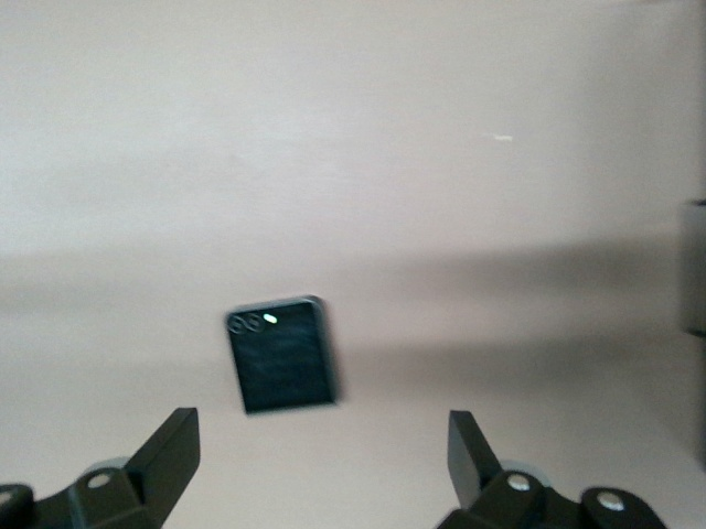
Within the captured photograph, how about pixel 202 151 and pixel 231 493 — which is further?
pixel 231 493

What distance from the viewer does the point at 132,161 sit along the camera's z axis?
0.319 metres

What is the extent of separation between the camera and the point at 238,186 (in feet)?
1.026

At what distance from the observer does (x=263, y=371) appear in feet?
1.074

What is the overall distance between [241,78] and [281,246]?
122mm

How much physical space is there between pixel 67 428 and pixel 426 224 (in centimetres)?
34.7

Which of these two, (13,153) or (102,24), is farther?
(13,153)

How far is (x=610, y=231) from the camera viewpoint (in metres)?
0.287

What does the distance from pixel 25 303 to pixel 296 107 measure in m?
0.276

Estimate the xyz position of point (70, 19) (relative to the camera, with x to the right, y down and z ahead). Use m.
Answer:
(-0.209, -0.181, 0.309)

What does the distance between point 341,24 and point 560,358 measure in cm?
27.9

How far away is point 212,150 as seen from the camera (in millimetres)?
311

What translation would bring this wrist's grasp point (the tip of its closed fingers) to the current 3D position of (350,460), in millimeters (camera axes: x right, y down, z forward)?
(6, 94, 172)

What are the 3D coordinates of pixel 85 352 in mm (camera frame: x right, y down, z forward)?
(-223, 71, 349)

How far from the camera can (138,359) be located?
34.5 cm

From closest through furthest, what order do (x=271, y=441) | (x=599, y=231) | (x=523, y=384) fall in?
(x=599, y=231)
(x=523, y=384)
(x=271, y=441)

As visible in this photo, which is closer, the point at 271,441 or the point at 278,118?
the point at 278,118

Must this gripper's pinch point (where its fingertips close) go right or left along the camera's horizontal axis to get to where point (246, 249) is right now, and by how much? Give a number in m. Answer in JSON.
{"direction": "left", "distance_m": 0.071}

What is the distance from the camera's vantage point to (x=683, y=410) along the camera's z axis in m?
0.298

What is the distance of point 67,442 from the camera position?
365 mm

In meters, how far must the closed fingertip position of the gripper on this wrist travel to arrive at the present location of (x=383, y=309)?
0.156

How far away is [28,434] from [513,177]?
0.451 meters

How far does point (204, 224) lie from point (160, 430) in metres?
0.214

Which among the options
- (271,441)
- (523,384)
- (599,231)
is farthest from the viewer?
(271,441)

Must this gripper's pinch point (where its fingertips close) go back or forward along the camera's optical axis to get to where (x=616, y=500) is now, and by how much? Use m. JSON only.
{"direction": "back", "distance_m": 0.068}

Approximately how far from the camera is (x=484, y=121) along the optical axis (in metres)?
0.286

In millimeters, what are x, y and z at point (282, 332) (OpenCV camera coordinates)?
(-55, 50, 321)
